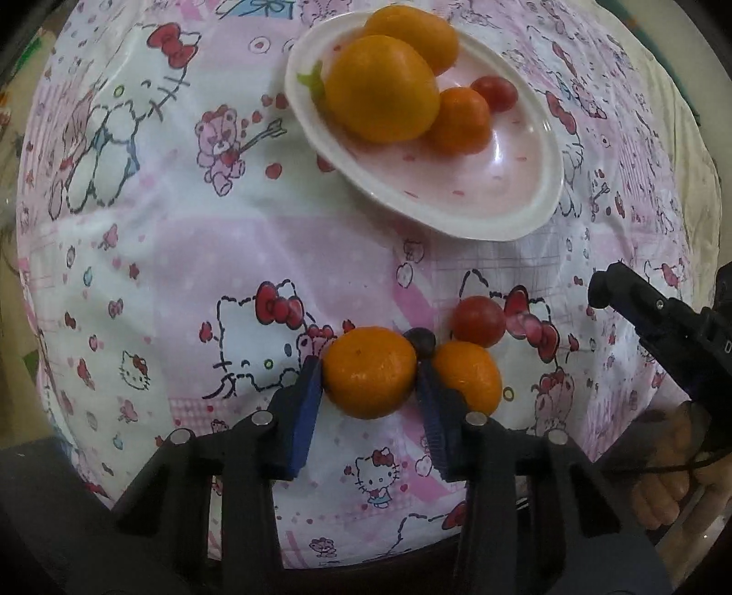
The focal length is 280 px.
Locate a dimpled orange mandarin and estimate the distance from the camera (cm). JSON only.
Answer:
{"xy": [369, 372], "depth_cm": 10.9}

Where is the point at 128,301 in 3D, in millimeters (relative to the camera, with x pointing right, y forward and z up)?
(-109, 94, -4)

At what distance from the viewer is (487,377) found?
12.2 cm

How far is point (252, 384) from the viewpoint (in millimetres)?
119

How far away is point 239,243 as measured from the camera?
120 millimetres

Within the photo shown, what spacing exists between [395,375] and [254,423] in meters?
0.058

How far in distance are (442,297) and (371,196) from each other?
73 millimetres

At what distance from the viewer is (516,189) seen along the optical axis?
0.164m

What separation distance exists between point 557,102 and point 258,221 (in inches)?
11.44

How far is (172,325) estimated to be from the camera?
0.340 feet

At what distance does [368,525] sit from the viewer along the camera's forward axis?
0.122 meters

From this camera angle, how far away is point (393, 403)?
0.111 m

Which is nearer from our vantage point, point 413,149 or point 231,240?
point 231,240

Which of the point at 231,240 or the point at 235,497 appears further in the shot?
the point at 231,240

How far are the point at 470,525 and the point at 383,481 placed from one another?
0.105 meters

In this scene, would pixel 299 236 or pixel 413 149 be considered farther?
pixel 413 149

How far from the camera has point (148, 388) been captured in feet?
0.316

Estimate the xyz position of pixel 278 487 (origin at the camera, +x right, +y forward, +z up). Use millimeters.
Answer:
(-46, 116, -101)
